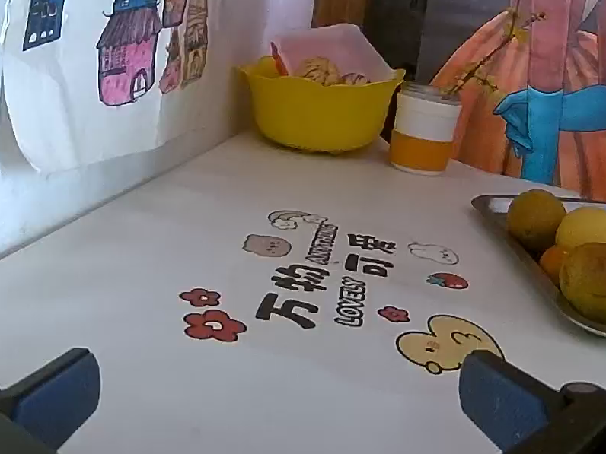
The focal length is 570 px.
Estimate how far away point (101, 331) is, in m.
0.250
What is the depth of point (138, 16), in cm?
39.2
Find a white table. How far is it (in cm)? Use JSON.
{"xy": [291, 420], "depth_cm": 21.1}
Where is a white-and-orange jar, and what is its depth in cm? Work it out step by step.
Pixel: (424, 131)
Endpoints: (394, 123), (453, 136)
Span in pixels = sqrt((453 - 394)^2 + (136 - 123)^2) = 60 px
Real span: about 7.6 cm
Depth = focal length * real span / span in pixels = 570 * 7.6 / 60 = 72.2 cm
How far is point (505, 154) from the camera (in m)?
1.011
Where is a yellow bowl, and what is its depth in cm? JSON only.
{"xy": [314, 112], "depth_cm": 65.4}
